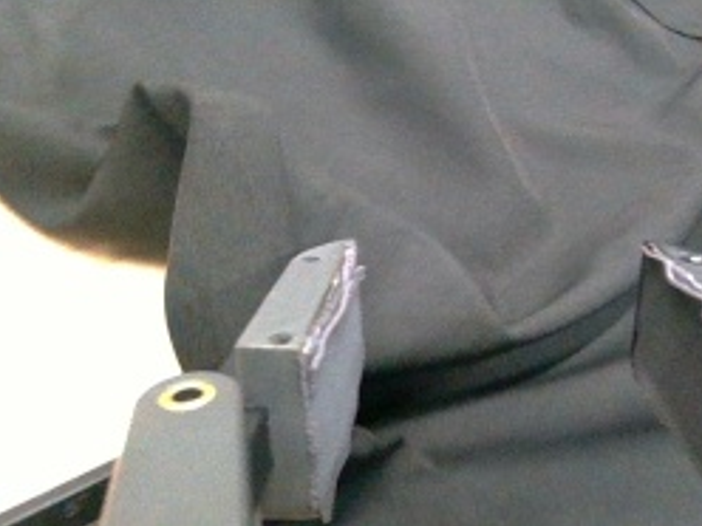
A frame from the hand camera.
camera depth of the surface at x=689, y=366 - 3.2 inches
distance from camera to the surface at x=479, y=507 - 5.5 inches
extra camera distance the surface at x=564, y=26 compared to the surface at x=689, y=496 - 3.8 inches
the surface at x=380, y=46 behind the surface at x=21, y=134 (depth) - 1.9 inches
distance from camera to the surface at x=315, y=284 - 3.6 inches
